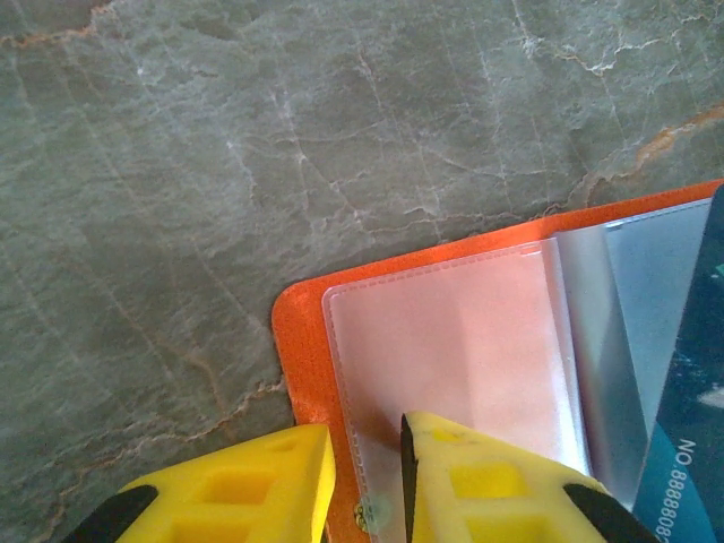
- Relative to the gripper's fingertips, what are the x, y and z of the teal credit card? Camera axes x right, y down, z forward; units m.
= (0.069, -0.010, -0.002)
